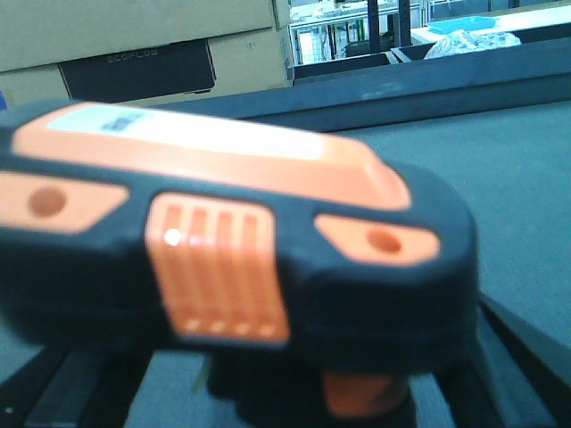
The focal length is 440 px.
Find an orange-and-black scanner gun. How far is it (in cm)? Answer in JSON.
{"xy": [298, 258], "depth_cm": 6.1}
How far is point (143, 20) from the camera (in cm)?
67.4
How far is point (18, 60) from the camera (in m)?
0.706
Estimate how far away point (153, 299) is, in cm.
6.4
